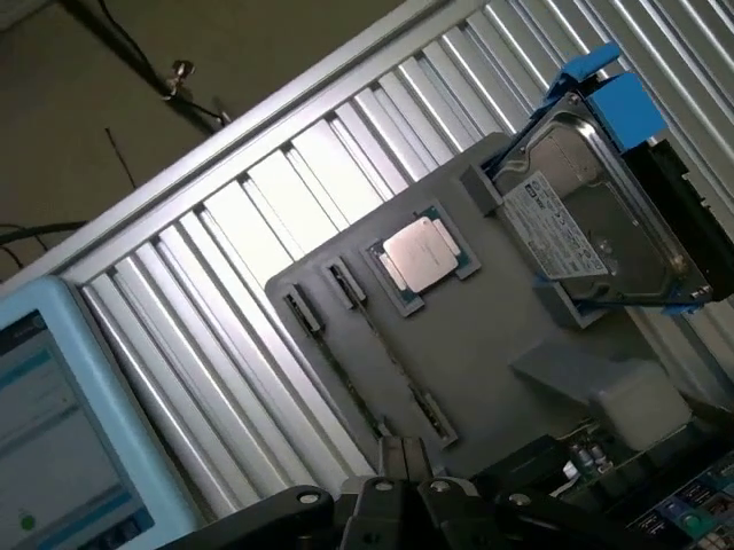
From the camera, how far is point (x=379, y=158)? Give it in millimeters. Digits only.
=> 334
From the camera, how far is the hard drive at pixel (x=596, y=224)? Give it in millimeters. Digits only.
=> 205
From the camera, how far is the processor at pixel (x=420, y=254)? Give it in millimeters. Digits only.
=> 307
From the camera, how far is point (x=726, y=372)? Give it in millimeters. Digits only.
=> 323
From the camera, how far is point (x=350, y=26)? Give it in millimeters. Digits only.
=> 1186
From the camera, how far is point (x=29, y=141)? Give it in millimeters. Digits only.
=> 1287
